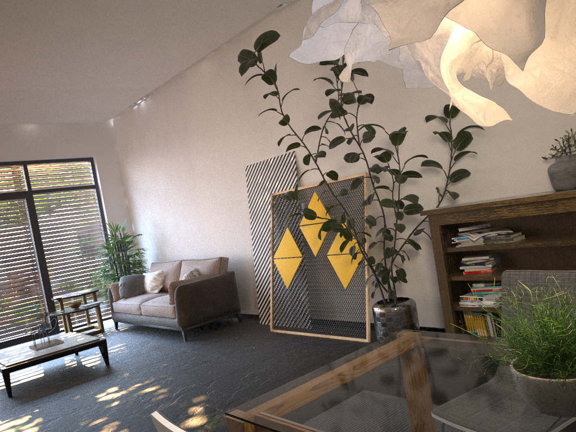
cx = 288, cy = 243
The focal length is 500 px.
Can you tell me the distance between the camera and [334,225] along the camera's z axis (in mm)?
4633

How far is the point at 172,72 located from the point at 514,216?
4.84 m

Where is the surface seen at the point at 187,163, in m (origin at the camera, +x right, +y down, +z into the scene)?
(-1.51, -1.18, 7.43)

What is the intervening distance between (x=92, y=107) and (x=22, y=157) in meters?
1.59

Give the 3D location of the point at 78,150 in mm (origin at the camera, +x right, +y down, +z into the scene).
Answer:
(-3651, -1620, 8680)

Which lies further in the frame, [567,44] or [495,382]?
[495,382]

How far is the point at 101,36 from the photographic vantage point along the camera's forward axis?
200 inches

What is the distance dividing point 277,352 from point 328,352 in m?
0.57

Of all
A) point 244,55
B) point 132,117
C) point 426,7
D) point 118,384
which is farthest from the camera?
point 132,117

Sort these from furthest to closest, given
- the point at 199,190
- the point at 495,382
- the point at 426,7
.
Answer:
the point at 199,190
the point at 495,382
the point at 426,7

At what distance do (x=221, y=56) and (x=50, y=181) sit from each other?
13.4 ft

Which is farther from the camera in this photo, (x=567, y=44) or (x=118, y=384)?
(x=118, y=384)

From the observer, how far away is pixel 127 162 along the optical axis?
8.92 metres

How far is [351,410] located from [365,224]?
3438 millimetres

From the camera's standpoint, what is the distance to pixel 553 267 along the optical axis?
3.66 metres

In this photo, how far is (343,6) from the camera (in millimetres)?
1182

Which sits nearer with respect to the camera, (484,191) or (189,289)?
(484,191)

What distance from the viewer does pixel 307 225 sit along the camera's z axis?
570 cm

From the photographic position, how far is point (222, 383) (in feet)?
13.9

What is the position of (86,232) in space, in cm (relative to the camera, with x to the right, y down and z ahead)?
(-357, -20, 885)

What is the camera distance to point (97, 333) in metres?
7.69

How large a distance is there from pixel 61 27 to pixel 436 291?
14.1 feet

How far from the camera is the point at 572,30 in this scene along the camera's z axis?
105 centimetres
